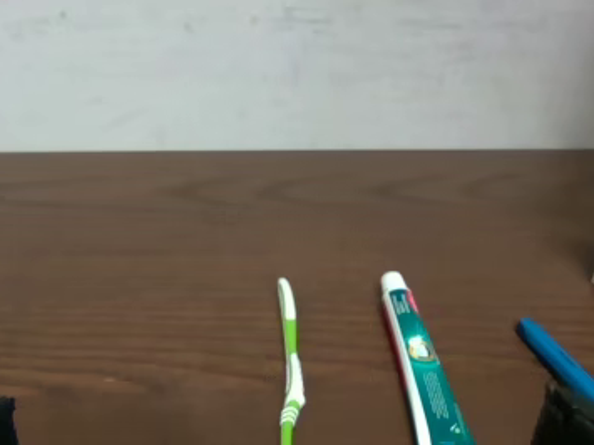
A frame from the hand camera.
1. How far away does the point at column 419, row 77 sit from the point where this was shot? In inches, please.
24 in
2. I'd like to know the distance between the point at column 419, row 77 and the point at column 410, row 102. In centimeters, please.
3 cm
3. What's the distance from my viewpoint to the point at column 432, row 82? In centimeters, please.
60 cm
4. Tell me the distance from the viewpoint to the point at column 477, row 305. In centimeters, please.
40 cm
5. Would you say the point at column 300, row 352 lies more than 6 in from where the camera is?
yes
